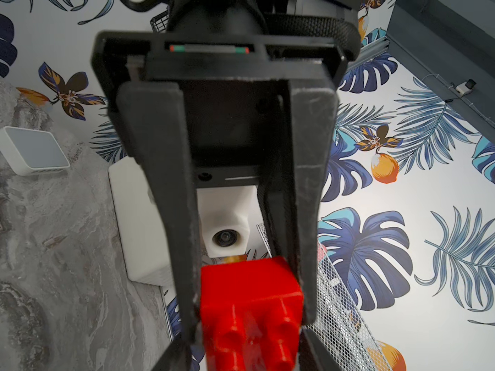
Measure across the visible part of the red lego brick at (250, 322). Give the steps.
Physical size ~ 3.3 cm
Edges: (202, 328), (301, 316)
Size in the image = sqrt((301 - 202)**2 + (328 - 316)**2) = 100 px
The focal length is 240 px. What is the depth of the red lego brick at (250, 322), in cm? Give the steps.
Depth = focal length * physical size / size in the image = 240 * 3.3 / 100 = 7.9 cm
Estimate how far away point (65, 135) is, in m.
0.53
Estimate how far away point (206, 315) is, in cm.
7.6
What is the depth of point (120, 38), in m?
0.09
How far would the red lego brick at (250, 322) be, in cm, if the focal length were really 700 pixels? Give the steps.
Depth = focal length * physical size / size in the image = 700 * 3.3 / 100 = 23.1 cm
